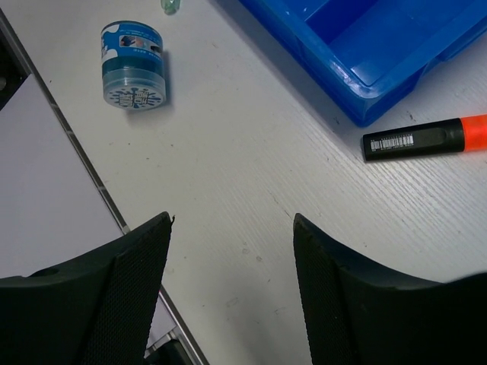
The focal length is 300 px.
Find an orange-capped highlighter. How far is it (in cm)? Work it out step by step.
Location: (459, 134)
Edges: (424, 124), (427, 154)
Apparent size = sqrt((427 - 424)^2 + (154 - 124)^2) = 30 px
Physical size ≈ 2.5 cm
Distance from the camera = focal length * physical size / apparent size = 300 * 2.5 / 30 = 25.0 cm
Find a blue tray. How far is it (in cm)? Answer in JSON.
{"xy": [367, 49], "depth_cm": 27.0}
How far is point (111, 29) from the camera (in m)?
0.296
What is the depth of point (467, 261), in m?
0.233
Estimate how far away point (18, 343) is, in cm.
5.4
